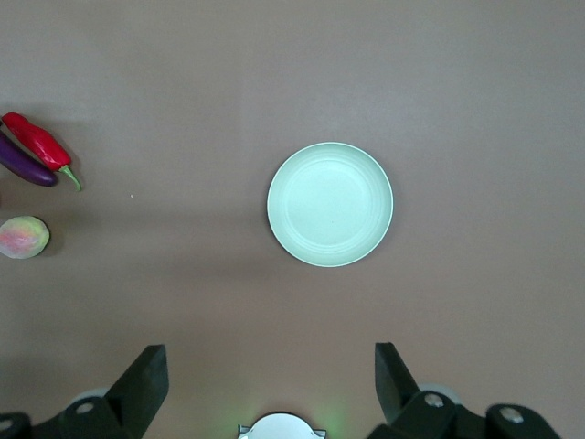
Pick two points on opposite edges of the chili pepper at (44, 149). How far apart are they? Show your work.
Real size: about 4.1 cm
Edges: (38, 157), (53, 139)
Size in pixels = sqrt((53 - 38)^2 + (157 - 139)^2) = 23 px
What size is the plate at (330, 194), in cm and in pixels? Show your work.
Real size: about 22.5 cm
Edges: (267, 204), (392, 204)
Size in pixels = 392 - 267 = 125 px
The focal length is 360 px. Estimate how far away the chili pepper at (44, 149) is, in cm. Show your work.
Distance = focal length * real size / size in pixels = 360 * 4.1 / 23 = 64.2 cm
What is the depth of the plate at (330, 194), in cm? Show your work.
Distance = focal length * real size / size in pixels = 360 * 22.5 / 125 = 64.8 cm
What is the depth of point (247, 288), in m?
0.69
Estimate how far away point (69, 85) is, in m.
0.63
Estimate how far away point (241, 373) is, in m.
0.72
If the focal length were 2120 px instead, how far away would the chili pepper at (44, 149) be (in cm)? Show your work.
Distance = focal length * real size / size in pixels = 2120 * 4.1 / 23 = 377.9 cm
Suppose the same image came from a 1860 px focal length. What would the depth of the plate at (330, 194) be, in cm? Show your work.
Distance = focal length * real size / size in pixels = 1860 * 22.5 / 125 = 334.8 cm
